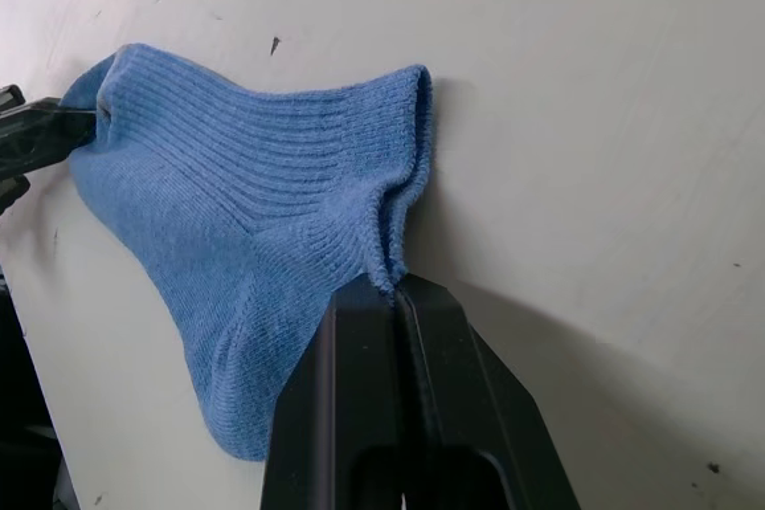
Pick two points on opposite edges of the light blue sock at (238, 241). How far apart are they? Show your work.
Physical span ~ 10.1 cm
Edges: (223, 446), (249, 92)
Span in the image = sqrt((249 - 223)**2 + (446 - 92)**2) = 355 px
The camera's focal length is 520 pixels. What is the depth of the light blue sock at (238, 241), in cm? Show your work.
Depth = focal length * physical span / span in the image = 520 * 10.1 / 355 = 14.8 cm
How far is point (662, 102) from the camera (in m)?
0.085
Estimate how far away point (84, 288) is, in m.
0.211
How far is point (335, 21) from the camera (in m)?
0.141
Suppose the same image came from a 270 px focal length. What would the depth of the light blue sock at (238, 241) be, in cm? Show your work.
Depth = focal length * physical span / span in the image = 270 * 10.1 / 355 = 7.7 cm
